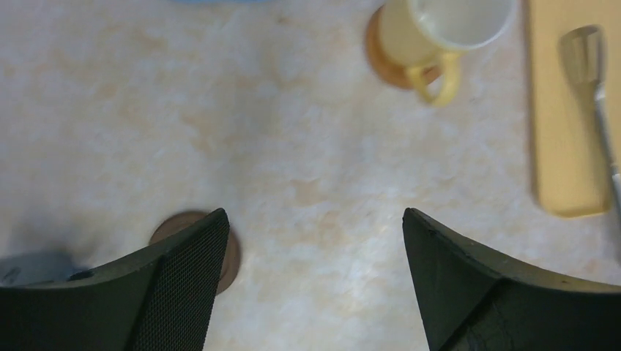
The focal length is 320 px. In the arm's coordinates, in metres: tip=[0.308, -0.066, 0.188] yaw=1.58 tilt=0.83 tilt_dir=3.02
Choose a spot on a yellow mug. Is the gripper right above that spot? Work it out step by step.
Yellow mug: pixel (432, 29)
Going straight down, the gripper lands at: (291, 186)
Offset right in the picture: about 0.091 m
Offset up in the picture: about 0.117 m
Picture right, in the arm's axes = (cos(yaw), sin(yaw)) = (cos(1.58), sin(1.58)) = (-0.009, 1.000)
Picture up, in the arm's axes = (-sin(yaw), cos(yaw)) = (-1.000, -0.009)
Move = offset right * picture right + offset up * picture up = 0.091 * (-0.009, 1.000) + 0.117 * (-1.000, -0.009) = (-0.118, 0.090) m
New position = tip + move = (0.308, -0.066) + (-0.118, 0.090) = (0.190, 0.024) m
Length of the move = sqrt((-0.118)^2 + 0.090^2) = 0.148 m
Lined up (within 0.02 m)? 0.148 >= 0.02, so no
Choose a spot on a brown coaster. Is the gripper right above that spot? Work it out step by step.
Brown coaster: pixel (391, 71)
Going straight down, the gripper lands at: (291, 186)
Offset right in the picture: about 0.100 m
Offset up in the picture: about 0.115 m
Picture right, in the arm's axes = (cos(yaw), sin(yaw)) = (cos(1.58), sin(1.58)) = (-0.009, 1.000)
Picture up, in the arm's axes = (-sin(yaw), cos(yaw)) = (-1.000, -0.009)
Move = offset right * picture right + offset up * picture up = 0.100 * (-0.009, 1.000) + 0.115 * (-1.000, -0.009) = (-0.116, 0.099) m
New position = tip + move = (0.308, -0.066) + (-0.116, 0.099) = (0.192, 0.033) m
Length of the move = sqrt((-0.116)^2 + 0.099^2) = 0.153 m
Lined up (within 0.02 m)? 0.153 >= 0.02, so no
